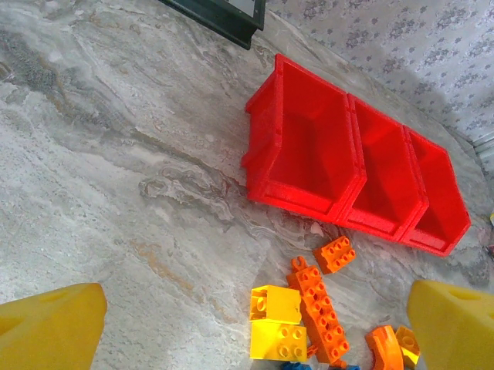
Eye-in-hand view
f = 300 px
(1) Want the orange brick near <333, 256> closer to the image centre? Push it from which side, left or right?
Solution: right
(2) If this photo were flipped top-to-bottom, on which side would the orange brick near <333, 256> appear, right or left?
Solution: right
